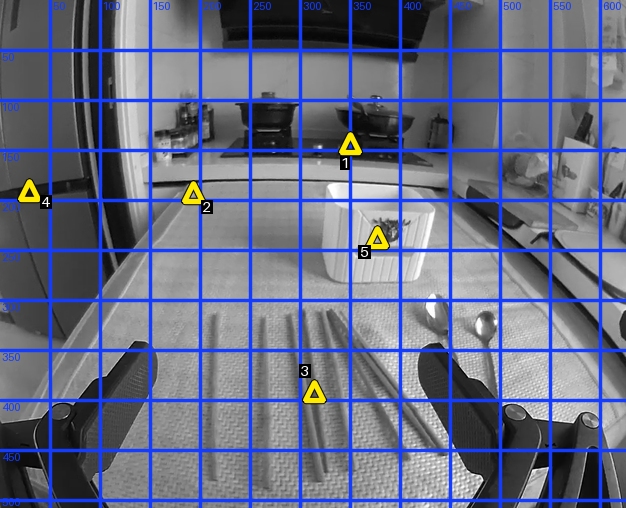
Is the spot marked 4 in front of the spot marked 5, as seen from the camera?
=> No
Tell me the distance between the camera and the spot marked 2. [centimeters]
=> 83.2
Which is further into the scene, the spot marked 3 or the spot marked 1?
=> spot marked 1
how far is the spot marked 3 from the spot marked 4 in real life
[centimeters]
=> 120.2
